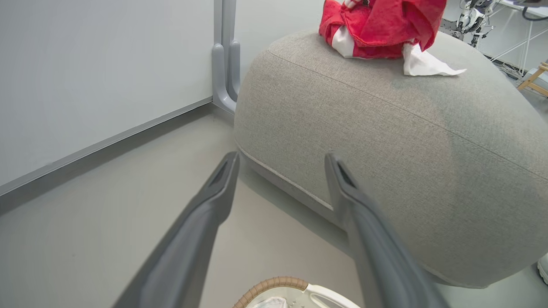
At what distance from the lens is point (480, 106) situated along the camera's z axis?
280 mm

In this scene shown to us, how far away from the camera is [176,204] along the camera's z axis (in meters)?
0.47

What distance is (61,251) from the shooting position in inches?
14.08

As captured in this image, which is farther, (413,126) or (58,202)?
(58,202)

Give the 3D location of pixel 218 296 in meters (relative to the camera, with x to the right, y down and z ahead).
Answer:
(-0.095, 0.244, 0.363)

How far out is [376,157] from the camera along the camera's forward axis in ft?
0.99

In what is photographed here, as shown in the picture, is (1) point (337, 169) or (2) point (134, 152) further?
(2) point (134, 152)

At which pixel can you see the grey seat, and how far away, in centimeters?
(389, 142), 28.9 centimeters

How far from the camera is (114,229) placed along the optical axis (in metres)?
0.40

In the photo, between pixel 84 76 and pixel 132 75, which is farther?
pixel 132 75

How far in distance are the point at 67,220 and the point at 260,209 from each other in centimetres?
38.3

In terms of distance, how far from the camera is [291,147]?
1.224ft

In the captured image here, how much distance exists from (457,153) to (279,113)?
253mm

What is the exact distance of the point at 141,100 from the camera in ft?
1.59

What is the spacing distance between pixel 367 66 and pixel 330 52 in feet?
0.21

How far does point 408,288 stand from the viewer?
0.05m

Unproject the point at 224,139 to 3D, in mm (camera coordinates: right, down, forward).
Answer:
(-151, -46, 647)

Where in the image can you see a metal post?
(223, 63)

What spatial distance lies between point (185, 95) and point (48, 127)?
0.29m
